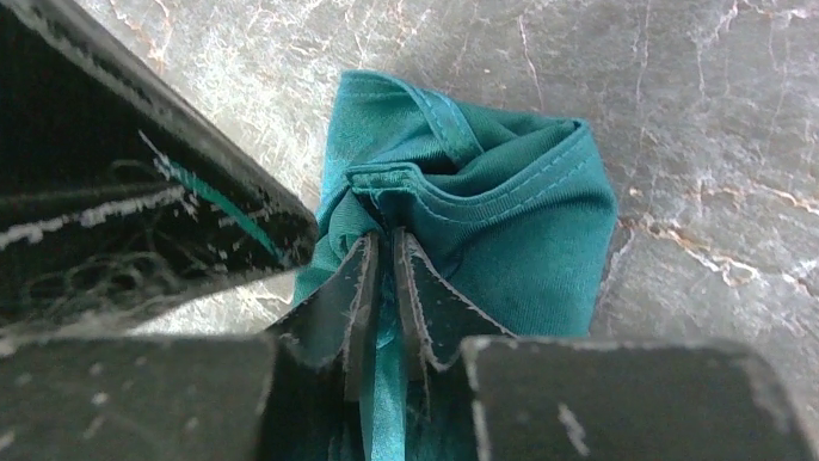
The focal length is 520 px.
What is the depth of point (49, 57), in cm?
6.2
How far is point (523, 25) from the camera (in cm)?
15.5
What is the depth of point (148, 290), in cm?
9.0
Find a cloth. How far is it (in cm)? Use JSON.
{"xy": [485, 177], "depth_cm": 12.6}
